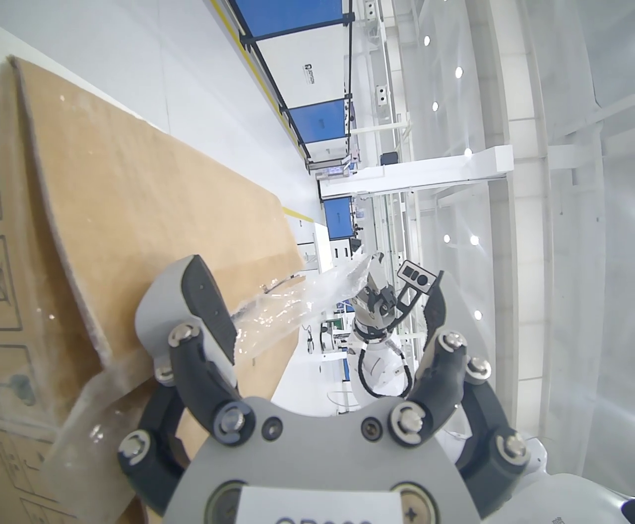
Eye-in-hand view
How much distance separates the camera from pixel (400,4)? ~5.13m
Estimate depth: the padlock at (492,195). This photo doesn't show any padlock.
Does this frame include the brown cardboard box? Yes
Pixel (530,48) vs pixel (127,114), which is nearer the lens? Pixel (127,114)
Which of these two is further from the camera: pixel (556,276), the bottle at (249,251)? There isn't a bottle in this view.
